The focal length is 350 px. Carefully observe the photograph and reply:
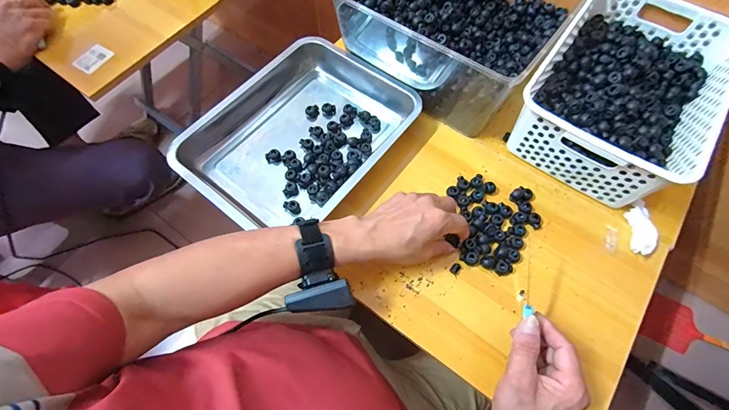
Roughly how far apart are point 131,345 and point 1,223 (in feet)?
2.168

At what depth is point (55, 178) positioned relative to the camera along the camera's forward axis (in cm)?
70.0

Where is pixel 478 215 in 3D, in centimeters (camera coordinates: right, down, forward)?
(15.3, 1.4, 47.5)

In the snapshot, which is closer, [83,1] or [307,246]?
[307,246]

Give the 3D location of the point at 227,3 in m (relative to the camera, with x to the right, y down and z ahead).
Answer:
(-0.519, -0.760, 1.312)

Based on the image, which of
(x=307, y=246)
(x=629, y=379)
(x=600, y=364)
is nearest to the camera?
(x=307, y=246)

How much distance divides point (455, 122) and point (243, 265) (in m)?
0.379

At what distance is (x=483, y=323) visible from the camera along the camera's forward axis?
1.394 feet

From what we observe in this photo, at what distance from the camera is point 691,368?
2.809 ft

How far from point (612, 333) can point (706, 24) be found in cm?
45.9

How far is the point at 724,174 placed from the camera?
2.161 feet

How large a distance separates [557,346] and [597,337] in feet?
0.370

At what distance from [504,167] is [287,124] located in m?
0.342

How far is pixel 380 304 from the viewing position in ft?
1.436

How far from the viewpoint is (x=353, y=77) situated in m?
0.596

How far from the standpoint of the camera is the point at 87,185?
74.9 centimetres

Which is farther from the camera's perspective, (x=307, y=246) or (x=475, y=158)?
(x=475, y=158)

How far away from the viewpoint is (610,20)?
563mm

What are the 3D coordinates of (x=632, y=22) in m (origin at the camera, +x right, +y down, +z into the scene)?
(0.416, -0.283, 0.552)

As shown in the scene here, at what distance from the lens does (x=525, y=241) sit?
47.3 centimetres

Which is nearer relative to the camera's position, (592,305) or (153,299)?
(153,299)

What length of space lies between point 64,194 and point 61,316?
641 mm

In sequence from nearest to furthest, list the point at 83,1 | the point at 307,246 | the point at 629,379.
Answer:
the point at 307,246 < the point at 83,1 < the point at 629,379
